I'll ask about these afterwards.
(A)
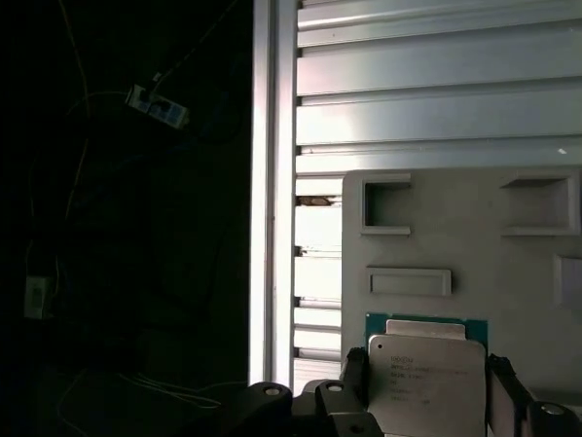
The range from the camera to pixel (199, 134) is 120cm.
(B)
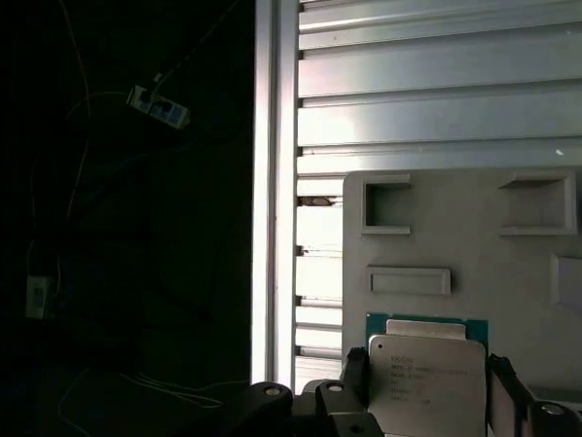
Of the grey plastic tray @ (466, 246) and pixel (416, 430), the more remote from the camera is the grey plastic tray @ (466, 246).
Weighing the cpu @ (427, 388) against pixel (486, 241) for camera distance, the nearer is the cpu @ (427, 388).
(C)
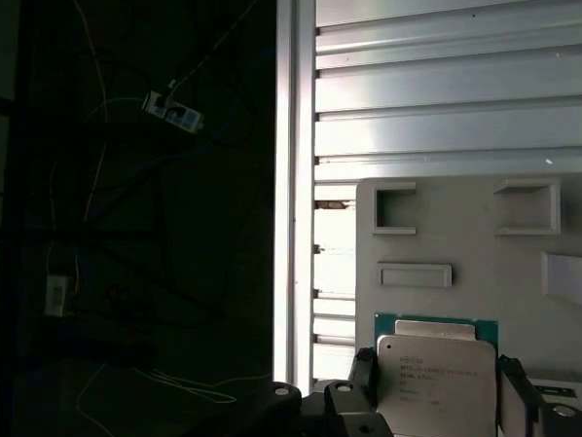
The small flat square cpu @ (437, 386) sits 14cm from the camera.
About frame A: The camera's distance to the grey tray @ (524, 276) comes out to 26cm.
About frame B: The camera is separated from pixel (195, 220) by 120cm.
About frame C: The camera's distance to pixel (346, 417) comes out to 10cm.
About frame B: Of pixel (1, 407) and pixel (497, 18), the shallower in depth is pixel (497, 18).
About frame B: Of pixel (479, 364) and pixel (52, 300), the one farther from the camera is pixel (52, 300).
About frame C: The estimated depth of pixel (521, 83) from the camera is 31cm.
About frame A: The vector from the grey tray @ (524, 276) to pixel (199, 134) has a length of 109cm.
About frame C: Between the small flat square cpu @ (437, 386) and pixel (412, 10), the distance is 31cm.
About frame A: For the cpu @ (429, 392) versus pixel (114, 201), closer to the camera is the cpu @ (429, 392).
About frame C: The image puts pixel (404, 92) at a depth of 33cm.
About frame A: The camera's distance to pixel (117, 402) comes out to 125cm.
